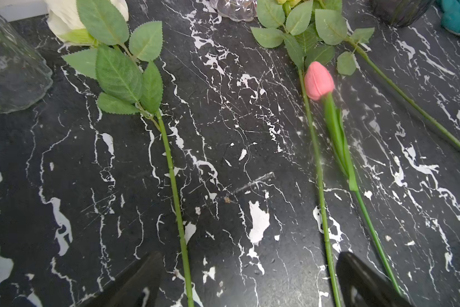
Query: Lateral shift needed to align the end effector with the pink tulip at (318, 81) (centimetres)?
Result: Right 8.8 centimetres.
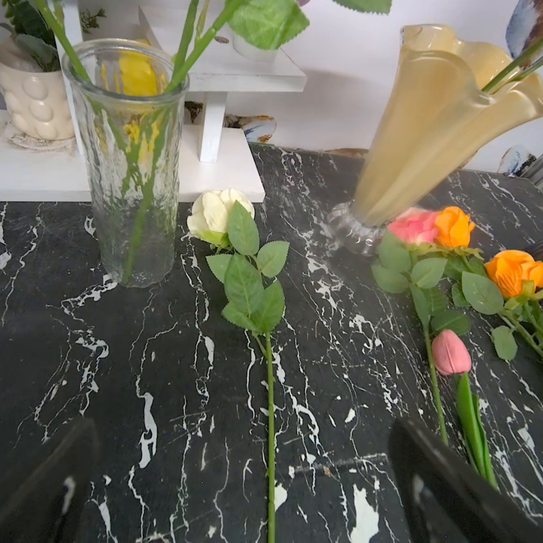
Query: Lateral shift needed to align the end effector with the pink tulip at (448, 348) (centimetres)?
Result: Right 22.0 centimetres.
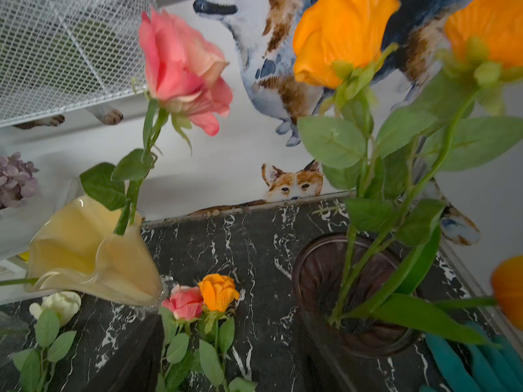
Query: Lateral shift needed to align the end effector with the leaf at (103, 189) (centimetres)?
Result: Left 11.3 centimetres.
